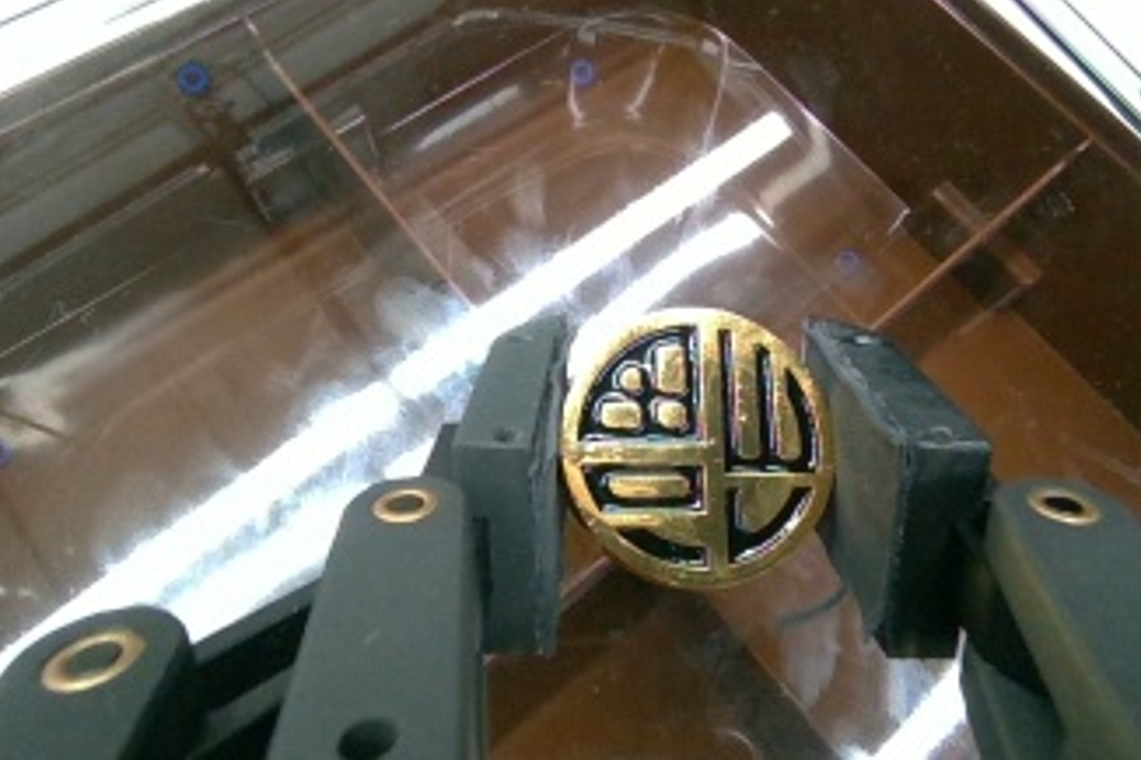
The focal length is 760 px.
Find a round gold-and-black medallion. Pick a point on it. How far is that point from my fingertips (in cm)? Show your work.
Where the fingertips would meet: at (684, 390), depth: about 11.4 cm
Round gold-and-black medallion: at (694, 443), depth: about 8.9 cm
Forward = object depth - fingertip depth = 8.9 - 11.4 = -2.5 cm
Right of the fingertips: about -0.1 cm
Down from the fingertips: about 0.5 cm
Total distance = sqrt(forward^2 + right^2 + down^2) = sqrt((-2.5)^2 + (-0.1)^2 + 0.5^2) = 2.6 cm
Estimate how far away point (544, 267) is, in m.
0.195
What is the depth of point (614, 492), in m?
0.088
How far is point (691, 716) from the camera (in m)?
0.162
